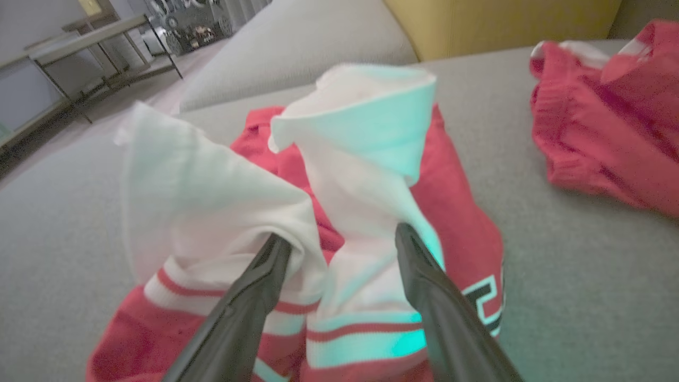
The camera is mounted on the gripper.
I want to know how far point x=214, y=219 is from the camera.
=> About 9.7 cm from the camera.
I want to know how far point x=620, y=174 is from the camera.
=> About 13.7 cm from the camera.
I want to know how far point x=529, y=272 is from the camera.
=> About 13.4 cm from the camera.
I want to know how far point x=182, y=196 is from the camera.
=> About 9.0 cm from the camera.
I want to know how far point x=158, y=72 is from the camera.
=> About 211.7 cm from the camera.
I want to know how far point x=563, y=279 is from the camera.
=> About 12.9 cm from the camera.
